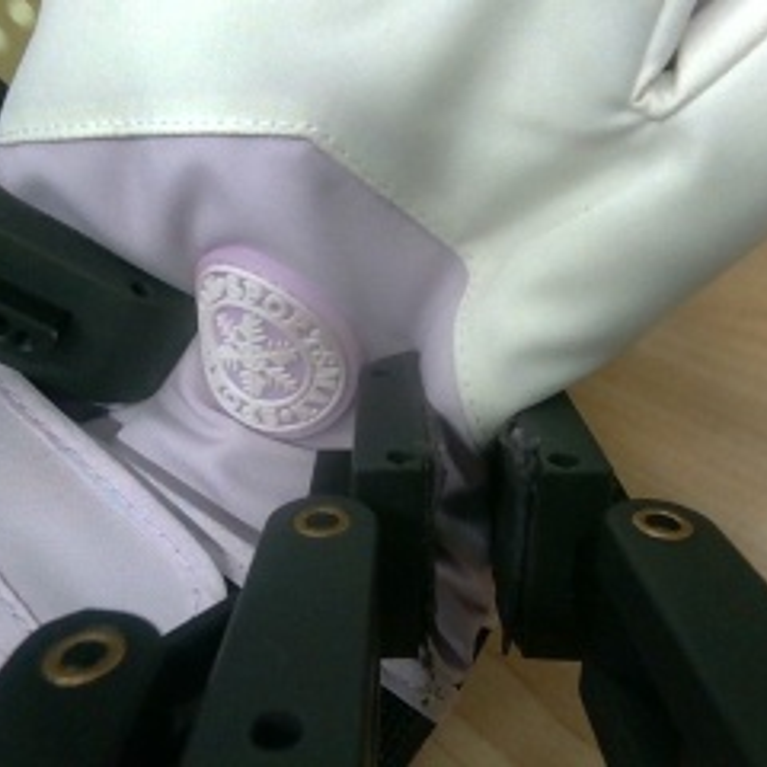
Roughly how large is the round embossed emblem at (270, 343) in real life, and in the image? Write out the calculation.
Physical span ≈ 2.0 cm
Endpoints: (202, 343), (353, 343)
Apparent span = 353 - 202 = 151 px
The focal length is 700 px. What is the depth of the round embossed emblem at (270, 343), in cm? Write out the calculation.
Depth = focal length · physical span / apparent span = 700 · 2.0 / 151 = 9.3 cm
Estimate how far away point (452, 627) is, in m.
0.097
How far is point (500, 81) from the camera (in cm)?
7.4
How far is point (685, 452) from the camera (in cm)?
16.1
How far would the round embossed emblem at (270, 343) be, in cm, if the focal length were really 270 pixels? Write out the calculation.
Depth = focal length · physical span / apparent span = 270 · 2.0 / 151 = 3.6 cm
